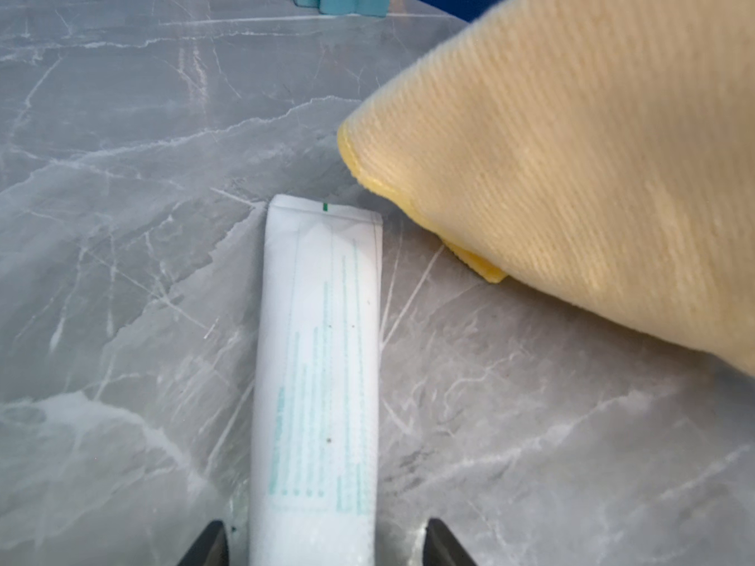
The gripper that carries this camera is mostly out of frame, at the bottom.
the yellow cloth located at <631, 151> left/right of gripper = Right.
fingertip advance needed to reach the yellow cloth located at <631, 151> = 4.5 cm.
